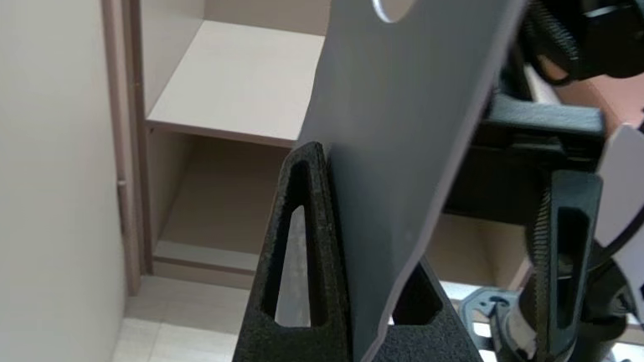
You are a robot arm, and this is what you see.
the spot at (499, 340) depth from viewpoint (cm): 54.2
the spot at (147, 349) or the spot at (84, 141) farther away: spot at (147, 349)
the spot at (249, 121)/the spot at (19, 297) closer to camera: spot at (19, 297)
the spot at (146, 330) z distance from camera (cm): 112.8
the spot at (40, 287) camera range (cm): 62.3
